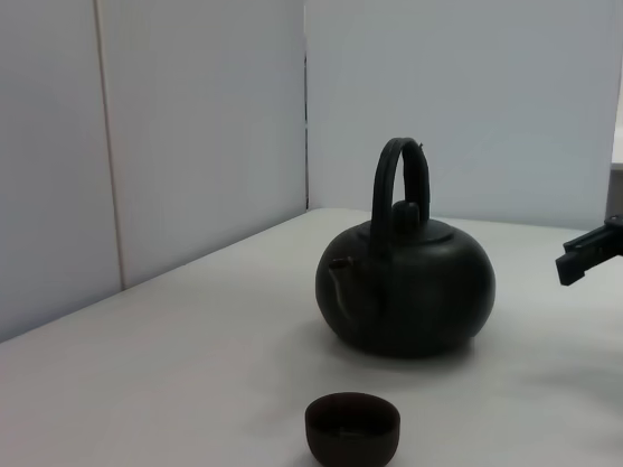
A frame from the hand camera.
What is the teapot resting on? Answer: A white surface.
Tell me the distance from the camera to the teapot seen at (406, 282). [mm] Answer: approximately 469 millimeters
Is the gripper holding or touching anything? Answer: No, the part of the gripper in view is not holding or touching anything.
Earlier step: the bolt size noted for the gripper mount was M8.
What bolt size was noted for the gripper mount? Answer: The bolt size noted for the gripper mount was M8.
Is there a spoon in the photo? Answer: No, there is no spoon.
